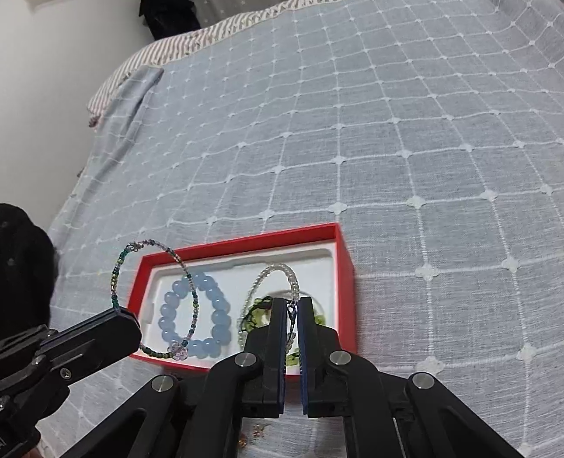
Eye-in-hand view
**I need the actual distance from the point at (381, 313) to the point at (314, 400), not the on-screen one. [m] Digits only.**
0.126

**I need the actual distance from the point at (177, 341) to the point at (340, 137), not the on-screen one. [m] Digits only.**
0.281

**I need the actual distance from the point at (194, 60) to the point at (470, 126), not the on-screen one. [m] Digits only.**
0.820

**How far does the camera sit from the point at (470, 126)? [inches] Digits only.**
9.6

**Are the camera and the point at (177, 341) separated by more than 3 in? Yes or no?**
yes

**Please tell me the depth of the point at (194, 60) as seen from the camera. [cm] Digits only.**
72.3

